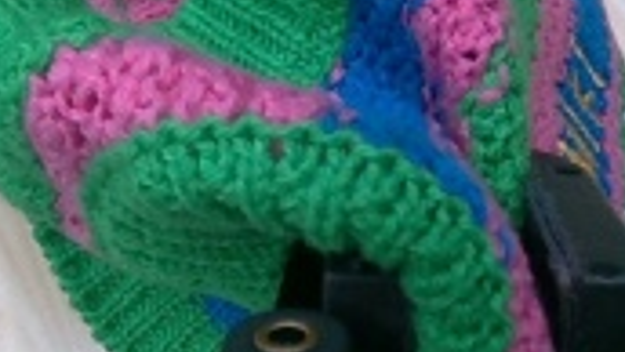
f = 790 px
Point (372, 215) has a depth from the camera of 7 cm.
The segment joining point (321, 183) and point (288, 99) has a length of 1 cm.
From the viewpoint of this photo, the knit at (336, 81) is 9 cm away.
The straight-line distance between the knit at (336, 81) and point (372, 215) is 2 cm.
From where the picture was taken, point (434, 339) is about 7 cm away.
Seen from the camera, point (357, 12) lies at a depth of 9 cm.
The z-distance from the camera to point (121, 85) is 8 cm.
